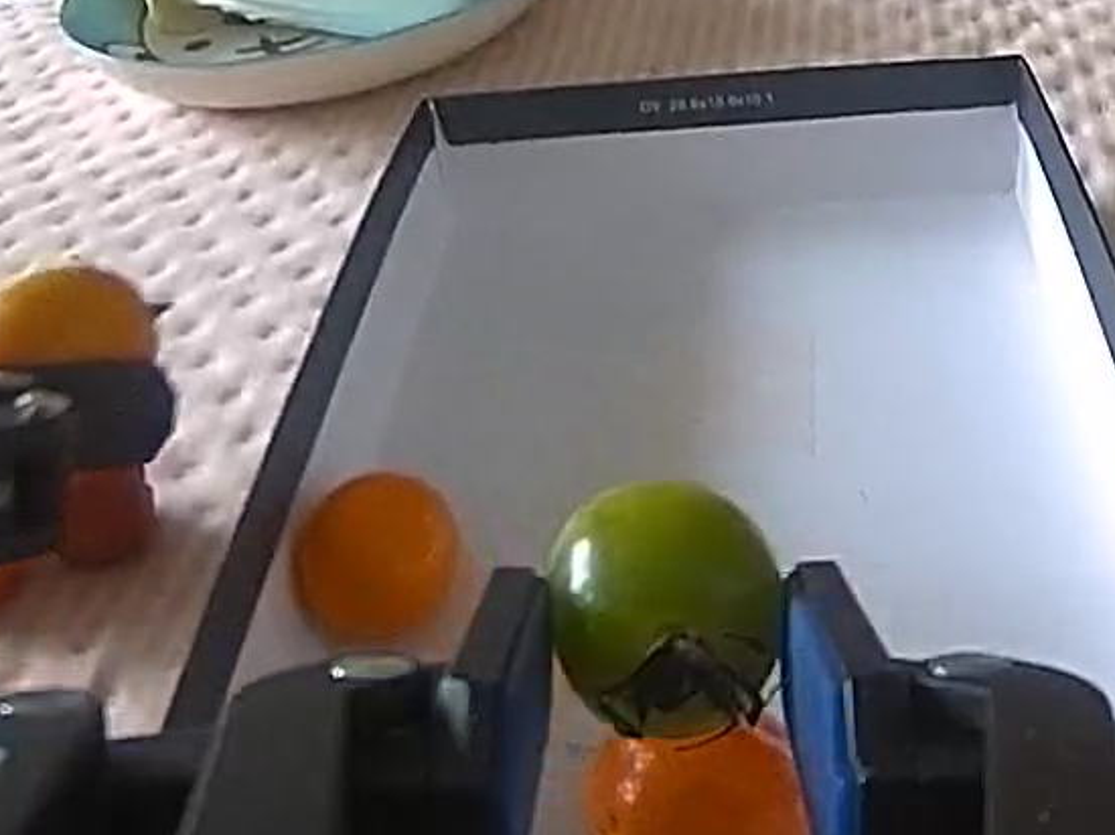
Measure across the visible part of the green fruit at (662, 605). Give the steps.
Real size ≈ 2.5 cm
Endpoints: (662, 483), (662, 736)
Size in pixels = 736 - 483 = 253 px
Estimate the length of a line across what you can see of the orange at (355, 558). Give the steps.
Real size ≈ 3.3 cm
Endpoints: (290, 558), (459, 558)
Size in pixels = 459 - 290 = 169 px
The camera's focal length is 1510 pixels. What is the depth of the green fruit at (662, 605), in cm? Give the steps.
Depth = focal length · real size / size in pixels = 1510 · 2.5 / 253 = 14.9 cm
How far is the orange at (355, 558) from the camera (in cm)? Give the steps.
Depth = focal length · real size / size in pixels = 1510 · 3.3 / 169 = 29.5 cm
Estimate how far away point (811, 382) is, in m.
0.357
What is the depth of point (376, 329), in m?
0.360
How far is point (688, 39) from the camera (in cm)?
55.1
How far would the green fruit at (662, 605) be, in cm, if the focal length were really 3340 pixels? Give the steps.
Depth = focal length · real size / size in pixels = 3340 · 2.5 / 253 = 33.0 cm
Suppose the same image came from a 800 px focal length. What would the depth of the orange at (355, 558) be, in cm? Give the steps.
Depth = focal length · real size / size in pixels = 800 · 3.3 / 169 = 15.6 cm
